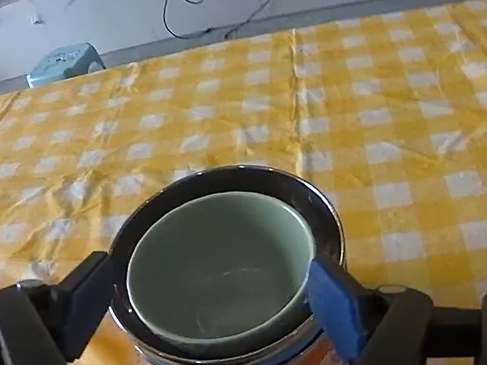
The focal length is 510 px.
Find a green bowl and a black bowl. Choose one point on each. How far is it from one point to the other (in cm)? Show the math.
Green bowl: pixel (218, 271), depth ≈ 28.1 cm
Black bowl: pixel (296, 193), depth ≈ 27.0 cm
Offset in the image plane ≈ 6.2 cm
Depth offset = 28.1 - 27.0 = 1.1 cm
Distance = √(offset in the image plane² + depth offset²) = √(6.2² + 1.1²) = 6.3 cm
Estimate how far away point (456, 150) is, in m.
0.42
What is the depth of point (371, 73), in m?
0.55
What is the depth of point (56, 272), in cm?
43.2
